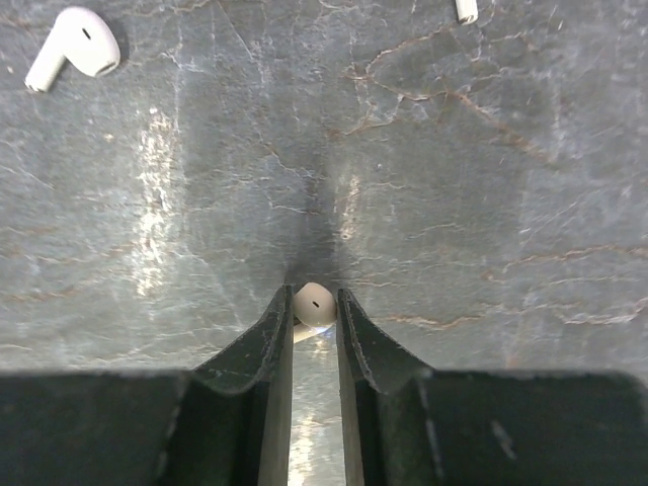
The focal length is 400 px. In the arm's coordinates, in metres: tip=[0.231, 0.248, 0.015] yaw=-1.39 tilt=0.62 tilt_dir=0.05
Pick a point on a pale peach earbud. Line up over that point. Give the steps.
Pale peach earbud: pixel (315, 305)
Where the gripper would land: (317, 298)
Gap right in the image ≈ -0.001 m
Gap up in the image ≈ -0.002 m
Image right, in the arm's axes = (cos(yaw), sin(yaw)) = (cos(-1.39), sin(-1.39)) = (0.180, -0.984)
Image up, in the arm's axes = (-sin(yaw), cos(yaw)) = (0.984, 0.180)
Move = gap right × image right + gap up × image up = -0.001 × (0.180, -0.984) + (-0.002) × (0.984, 0.180) = (-0.002, 0.001) m
New position = tip + move = (0.231, 0.248) + (-0.002, 0.001) = (0.229, 0.249) m
Distance to move = √((-0.002)² + 0.001²) = 0.002 m
Already lined up (within 0.02 m)? 0.002 < 0.02, so yes
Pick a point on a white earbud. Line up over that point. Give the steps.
White earbud: pixel (76, 46)
Where the gripper would land: (317, 298)
Gap right in the image ≈ -0.070 m
Gap up in the image ≈ 0.085 m
Image right, in the arm's axes = (cos(yaw), sin(yaw)) = (cos(-1.39), sin(-1.39)) = (0.180, -0.984)
Image up, in the arm's axes = (-sin(yaw), cos(yaw)) = (0.984, 0.180)
Move = gap right × image right + gap up × image up = -0.070 × (0.180, -0.984) + 0.085 × (0.984, 0.180) = (0.071, 0.084) m
New position = tip + move = (0.231, 0.248) + (0.071, 0.084) = (0.302, 0.332) m
Distance to move = √(0.071² + 0.084²) = 0.110 m
Already lined up (within 0.02 m)? 0.110 ≥ 0.02, so no
